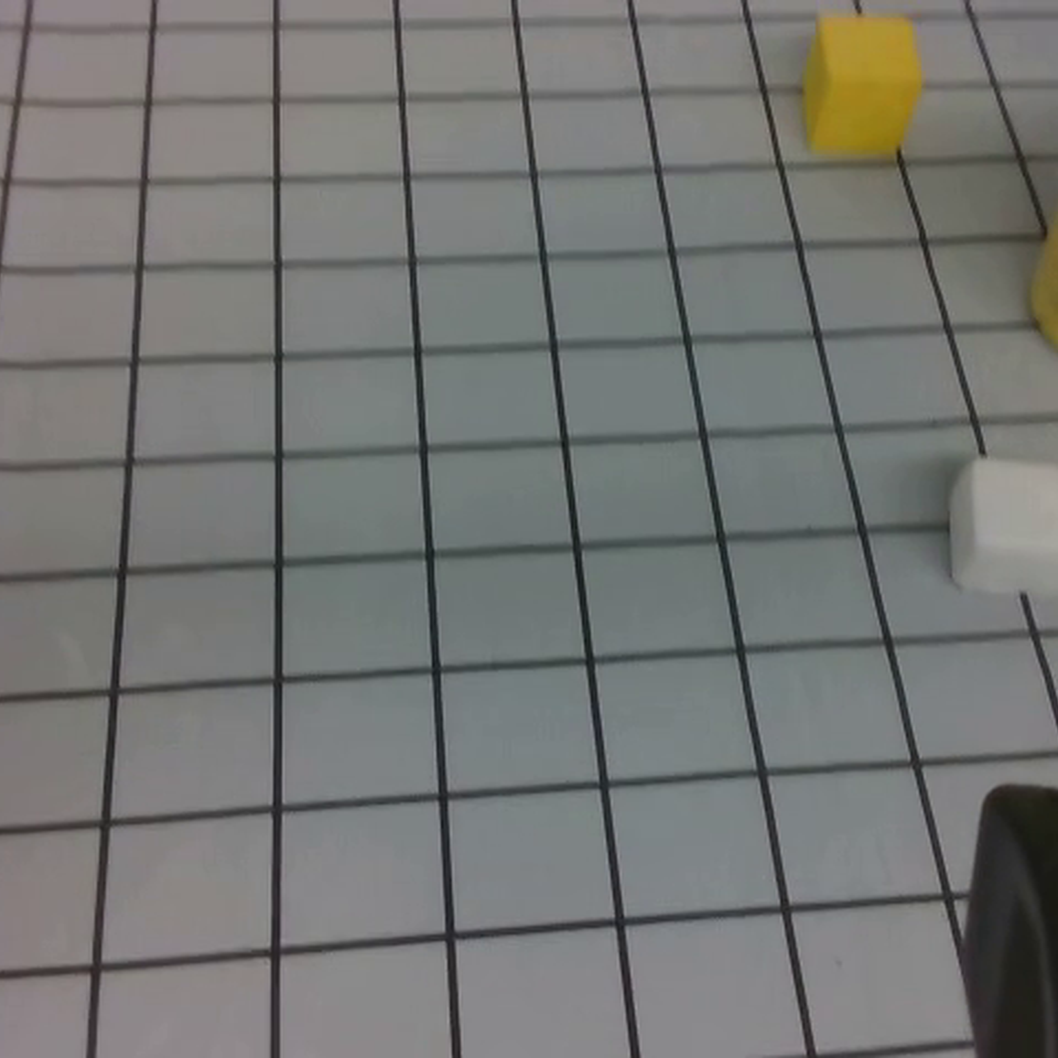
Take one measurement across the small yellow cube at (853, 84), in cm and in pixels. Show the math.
Physical span ≈ 5.4 cm
Opposite edges: (805, 84), (920, 84)
Span in pixels = 920 − 805 = 115 px
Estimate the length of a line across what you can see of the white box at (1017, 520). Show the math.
Physical span ≈ 5.1 cm
Opposite edges: (1017, 461), (1017, 591)
Span in pixels = 591 − 461 = 130 px
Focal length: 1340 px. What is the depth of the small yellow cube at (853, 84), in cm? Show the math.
Depth = focal length × physical span / span in pixels = 1340 × 5.4 / 115 = 62.9 cm
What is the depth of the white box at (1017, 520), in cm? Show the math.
Depth = focal length × physical span / span in pixels = 1340 × 5.1 / 130 = 52.6 cm
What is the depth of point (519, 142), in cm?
63.5
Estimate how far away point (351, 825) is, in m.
0.462
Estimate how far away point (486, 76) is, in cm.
65.6
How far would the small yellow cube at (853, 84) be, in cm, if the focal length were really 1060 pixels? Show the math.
Depth = focal length × physical span / span in pixels = 1060 × 5.4 / 115 = 49.8 cm
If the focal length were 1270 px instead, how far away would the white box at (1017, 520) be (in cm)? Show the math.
Depth = focal length × physical span / span in pixels = 1270 × 5.1 / 130 = 49.8 cm
